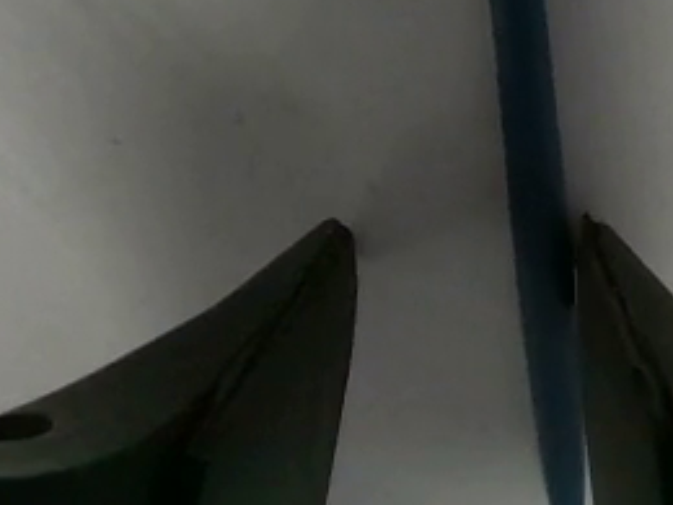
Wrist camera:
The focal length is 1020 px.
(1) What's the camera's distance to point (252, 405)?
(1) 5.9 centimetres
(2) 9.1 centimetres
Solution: (2)
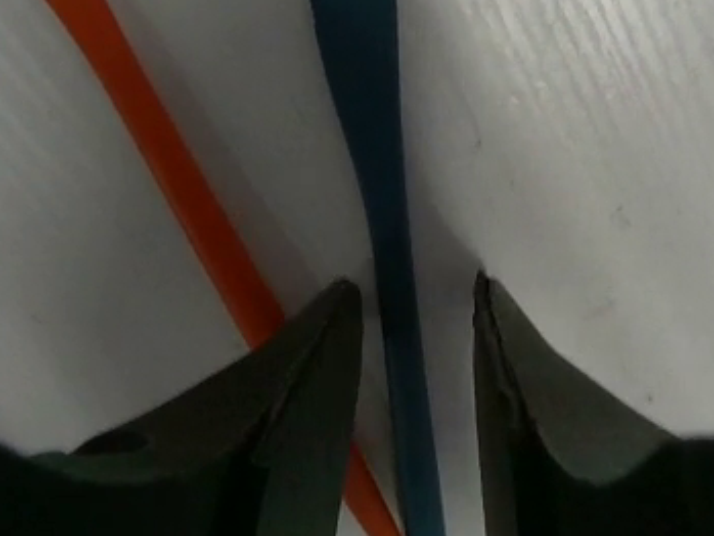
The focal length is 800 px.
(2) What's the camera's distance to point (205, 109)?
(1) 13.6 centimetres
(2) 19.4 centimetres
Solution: (1)
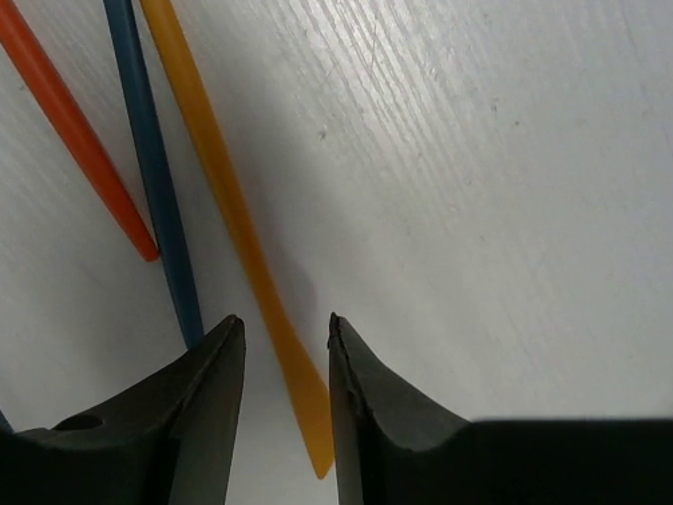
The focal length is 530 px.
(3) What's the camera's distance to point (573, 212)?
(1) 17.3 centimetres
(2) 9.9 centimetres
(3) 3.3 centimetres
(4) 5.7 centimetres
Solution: (1)
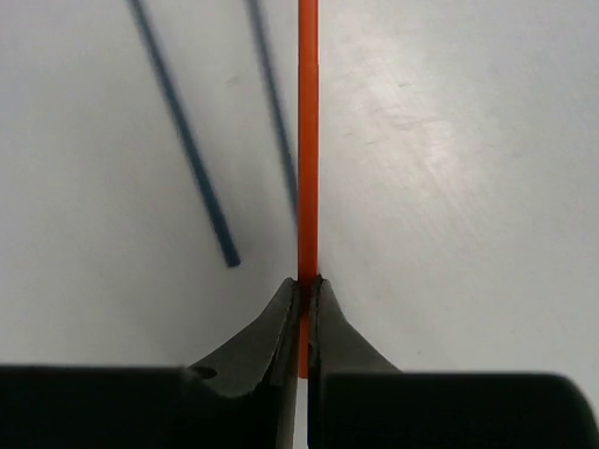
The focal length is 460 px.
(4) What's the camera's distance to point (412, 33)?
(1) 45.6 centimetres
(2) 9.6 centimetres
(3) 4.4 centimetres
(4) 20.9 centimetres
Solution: (4)
